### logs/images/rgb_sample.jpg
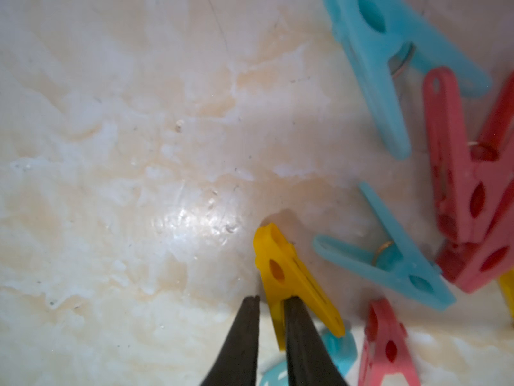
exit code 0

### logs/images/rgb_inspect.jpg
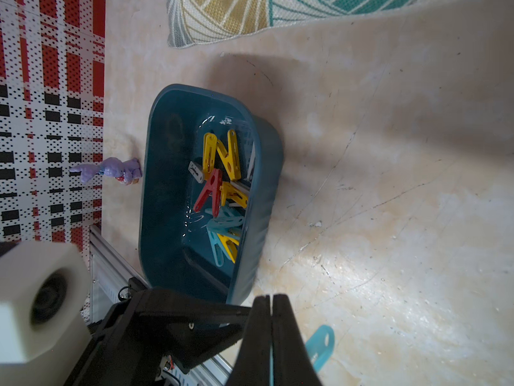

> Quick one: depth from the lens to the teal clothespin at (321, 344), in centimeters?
around 23.3 cm
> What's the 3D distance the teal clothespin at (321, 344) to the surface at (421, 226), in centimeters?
around 15.6 cm
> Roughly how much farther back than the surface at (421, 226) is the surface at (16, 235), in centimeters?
around 30.5 cm
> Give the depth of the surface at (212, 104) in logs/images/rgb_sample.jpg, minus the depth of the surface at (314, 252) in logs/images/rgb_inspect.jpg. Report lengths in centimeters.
-14.2 cm
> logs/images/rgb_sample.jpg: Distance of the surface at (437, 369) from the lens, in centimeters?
around 10.2 cm
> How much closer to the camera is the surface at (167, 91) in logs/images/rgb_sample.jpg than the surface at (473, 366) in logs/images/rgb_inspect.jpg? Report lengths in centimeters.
7.4 cm
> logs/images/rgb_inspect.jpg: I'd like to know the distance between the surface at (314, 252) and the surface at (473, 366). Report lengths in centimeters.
around 14.3 cm
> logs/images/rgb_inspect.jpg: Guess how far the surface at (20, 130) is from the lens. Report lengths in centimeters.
around 42.9 cm
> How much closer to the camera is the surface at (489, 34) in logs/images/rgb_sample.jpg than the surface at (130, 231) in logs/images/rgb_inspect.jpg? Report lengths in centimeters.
38.9 cm
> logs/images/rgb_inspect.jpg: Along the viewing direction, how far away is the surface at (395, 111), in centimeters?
around 17.0 cm
